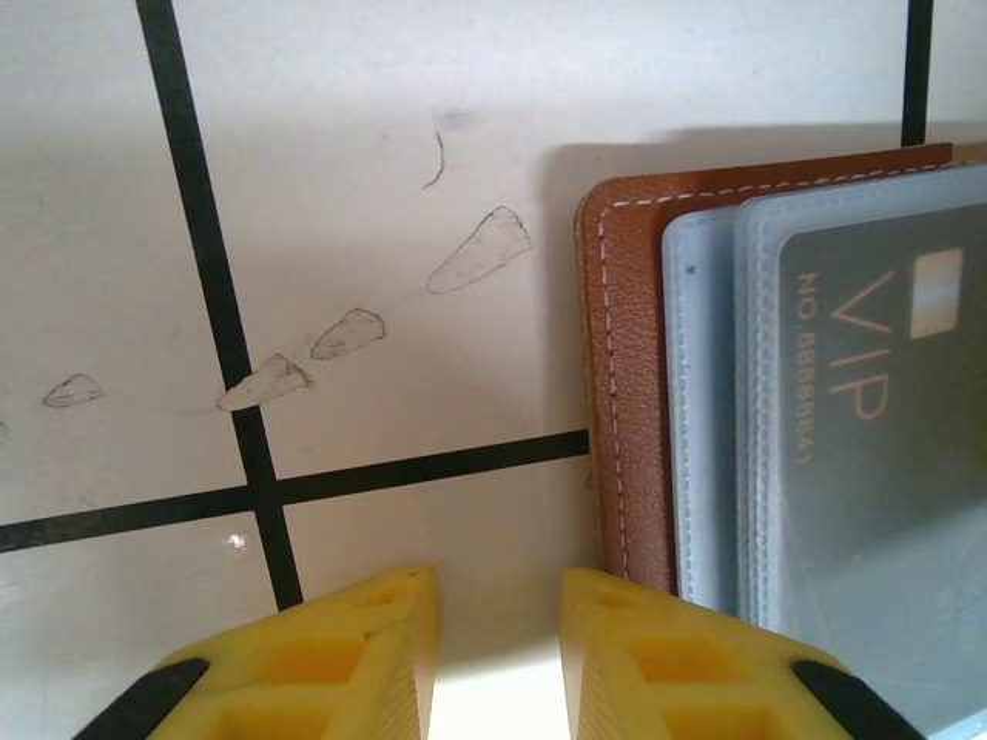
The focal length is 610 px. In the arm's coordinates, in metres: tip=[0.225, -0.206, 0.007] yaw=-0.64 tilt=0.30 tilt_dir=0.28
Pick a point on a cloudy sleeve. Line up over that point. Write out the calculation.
Cloudy sleeve: pixel (707, 386)
Where the gripper would land: (498, 591)
Offset right in the image ≈ 0.027 m
Offset up in the image ≈ 0.035 m
Image right, in the arm's axes = (cos(yaw), sin(yaw)) = (cos(-0.64), sin(-0.64)) = (0.802, -0.597)
Image up, in the arm's axes = (-sin(yaw), cos(yaw)) = (0.597, 0.802)
Move = offset right × image right + offset up × image up = 0.027 × (0.802, -0.597) + 0.035 × (0.597, 0.802) = (0.043, 0.012) m
New position = tip + move = (0.225, -0.206) + (0.043, 0.012) = (0.268, -0.194) m
Distance to move = √(0.043² + 0.012²) = 0.045 m
Lined up before moving (within 0.02 m)? 0.045 ≥ 0.02, so no
